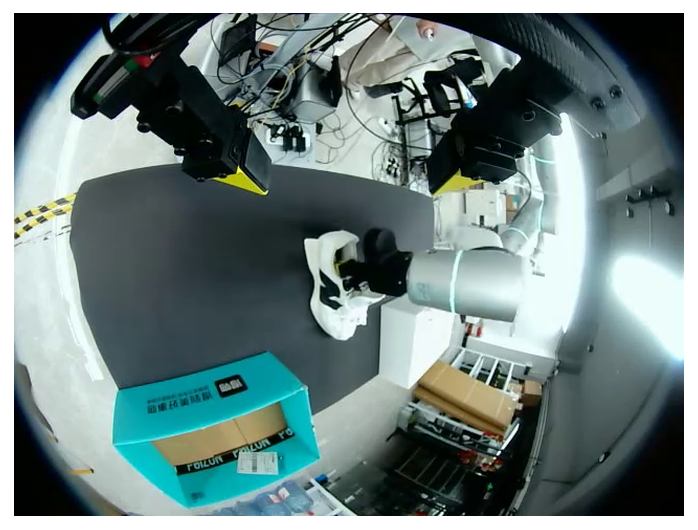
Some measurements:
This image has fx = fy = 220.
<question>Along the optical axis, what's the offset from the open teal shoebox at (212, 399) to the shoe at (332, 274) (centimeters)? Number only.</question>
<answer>18</answer>
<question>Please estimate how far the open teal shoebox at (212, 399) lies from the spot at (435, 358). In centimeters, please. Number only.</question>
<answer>86</answer>
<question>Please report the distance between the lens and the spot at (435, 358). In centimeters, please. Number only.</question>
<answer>85</answer>
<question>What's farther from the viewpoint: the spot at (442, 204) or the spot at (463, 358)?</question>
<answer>spot at (463, 358)</answer>
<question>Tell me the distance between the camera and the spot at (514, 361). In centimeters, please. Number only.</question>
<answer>382</answer>
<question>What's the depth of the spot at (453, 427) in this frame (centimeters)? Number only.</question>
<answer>255</answer>
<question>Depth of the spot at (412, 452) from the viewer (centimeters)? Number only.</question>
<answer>388</answer>
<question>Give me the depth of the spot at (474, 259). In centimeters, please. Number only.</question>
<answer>27</answer>
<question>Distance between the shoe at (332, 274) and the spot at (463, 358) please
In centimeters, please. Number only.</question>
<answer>583</answer>
